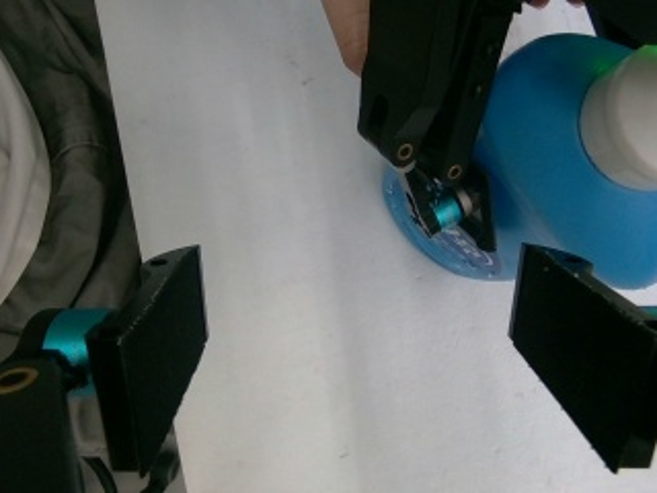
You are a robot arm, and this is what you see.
How far do you reckon the spot at pixel (19, 200) is from the spot at pixel (181, 97)?
Options: 0.132 meters | 0.205 meters
0.132 meters
Check whether the distance from the camera to the spot at pixel (48, 222) exceeds 0.6 meters.
Options: No | Yes
No
Tell me whether the spot at pixel (391, 89) is closer to the camera than the spot at pixel (19, 200).
Options: No | Yes
Yes
Depth reading at the spot at pixel (181, 97)?
Options: 0.282 meters | 0.199 meters
0.282 meters
Of the spot at pixel (313, 50) and the spot at pixel (592, 134), which lies nearer to the camera?
Options: the spot at pixel (592, 134) | the spot at pixel (313, 50)
the spot at pixel (592, 134)
How far away from the viewer does the spot at pixel (469, 407) sit?
Options: 0.160 meters | 0.281 meters
0.281 meters
